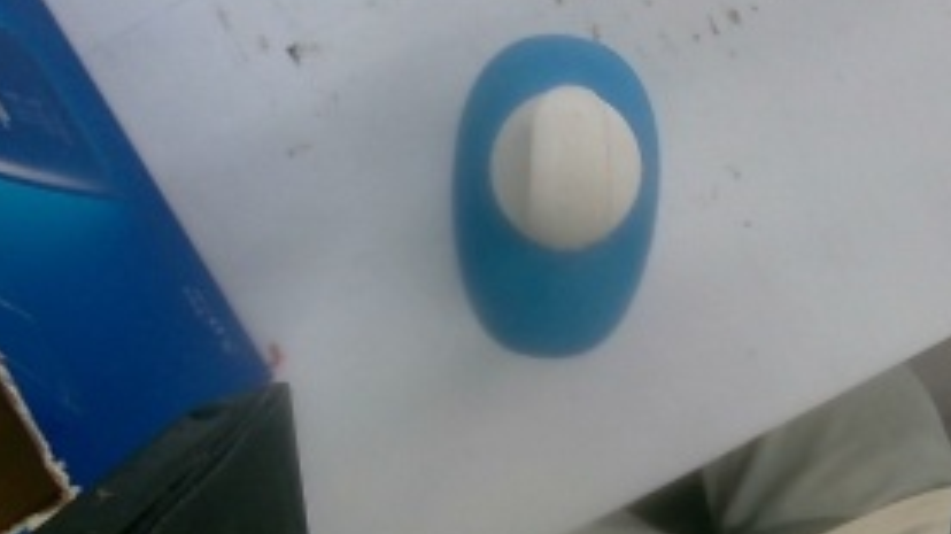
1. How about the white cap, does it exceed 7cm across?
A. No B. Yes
A.
